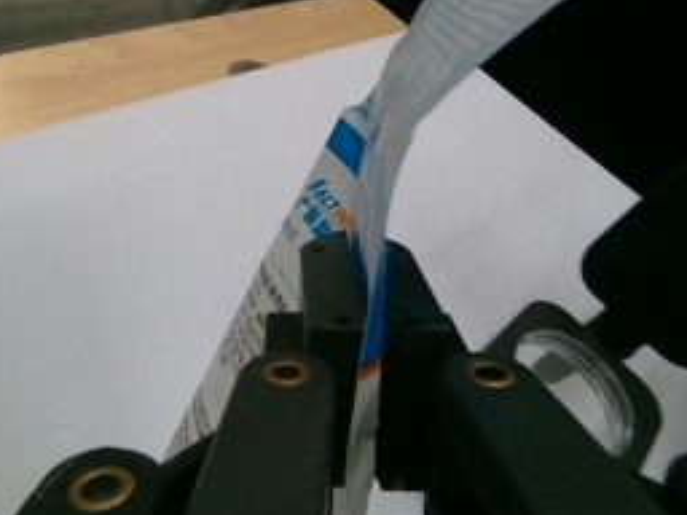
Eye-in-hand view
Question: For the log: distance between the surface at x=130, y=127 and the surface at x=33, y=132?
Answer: 5.7 cm

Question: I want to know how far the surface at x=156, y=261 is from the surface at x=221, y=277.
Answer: 3.5 cm

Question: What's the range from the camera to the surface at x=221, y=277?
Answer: 31.2 cm

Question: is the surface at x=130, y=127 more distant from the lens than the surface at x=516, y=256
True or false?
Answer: False

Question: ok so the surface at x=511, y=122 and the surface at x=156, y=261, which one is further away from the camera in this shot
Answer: The surface at x=511, y=122

